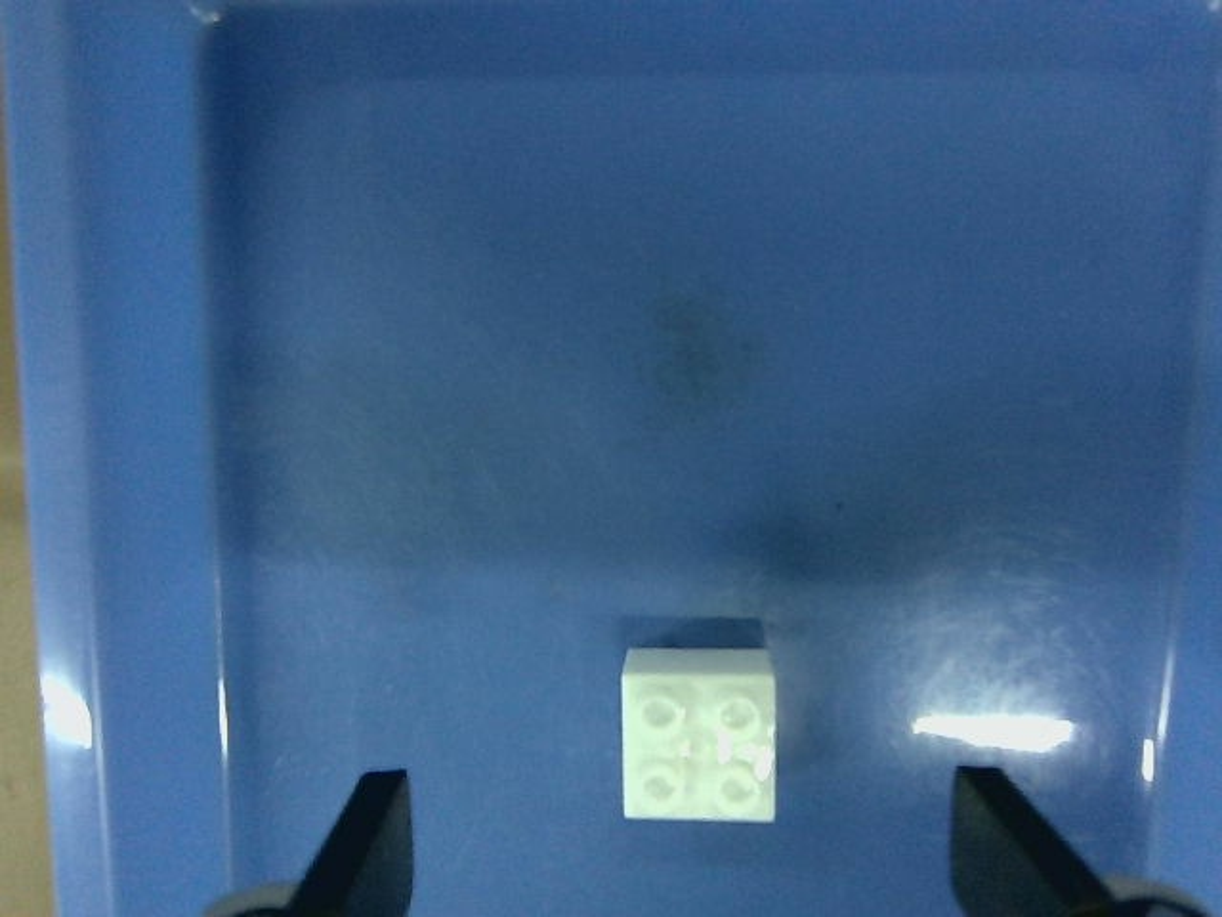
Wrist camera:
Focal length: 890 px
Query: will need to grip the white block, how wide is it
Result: 3.4 centimeters
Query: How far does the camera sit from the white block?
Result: 20.2 centimeters
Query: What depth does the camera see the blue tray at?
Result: 21.8 centimeters
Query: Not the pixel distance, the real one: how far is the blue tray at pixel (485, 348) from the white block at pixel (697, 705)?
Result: 9.9 centimeters
